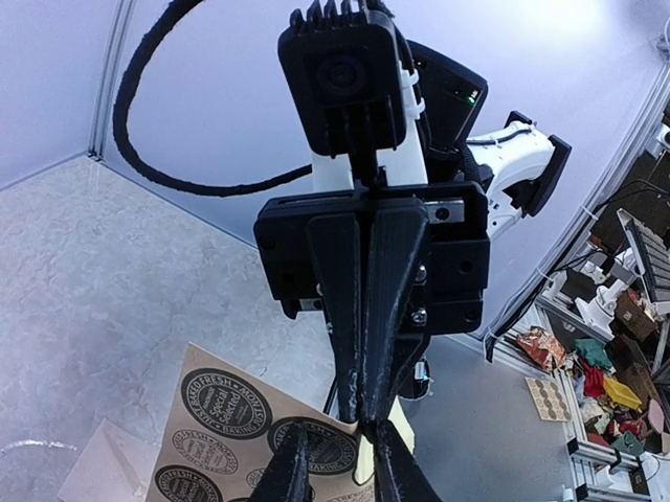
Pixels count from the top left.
the depth at the surface at <224, 206>?
The distance from the camera to the surface at <224, 206> comes out to 74.2 cm.

Work out how far the surface at <48, 60> is from the surface at <218, 405>.
Measured point to point, the surface at <48, 60> and the surface at <218, 405> are 76.2 cm apart.

the depth at the surface at <604, 458>?
Judging by eye, the surface at <604, 458> is 54.8 cm from the camera.

camera-to-surface at <495, 385> minus camera-to-surface at <73, 299>?
The distance from the camera to the surface at <495, 385> exceeds that to the surface at <73, 299> by 22.8 cm.

Distance of the surface at <495, 385> relative to the surface at <372, 197>?
The distance of the surface at <372, 197> from the surface at <495, 385> is about 65.0 cm.

If I'm looking through this camera, how far away is the surface at <372, 197>?
In this image, the depth of the surface at <372, 197> is roughly 15.6 cm.

What's the distance from my viewpoint to the surface at <48, 60>?
In this image, the depth of the surface at <48, 60> is roughly 48.7 cm.

